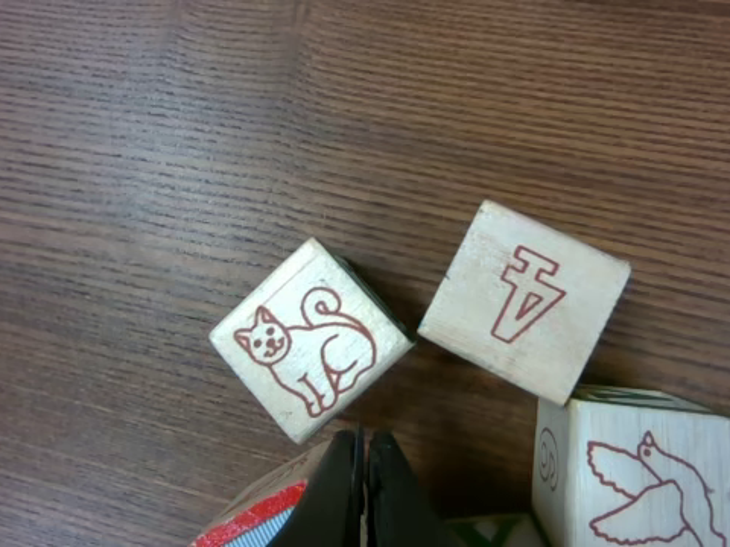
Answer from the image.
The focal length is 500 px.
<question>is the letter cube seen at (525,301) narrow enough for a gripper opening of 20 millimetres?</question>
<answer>no</answer>
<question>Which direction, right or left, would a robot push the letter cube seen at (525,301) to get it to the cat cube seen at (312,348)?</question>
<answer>left</answer>
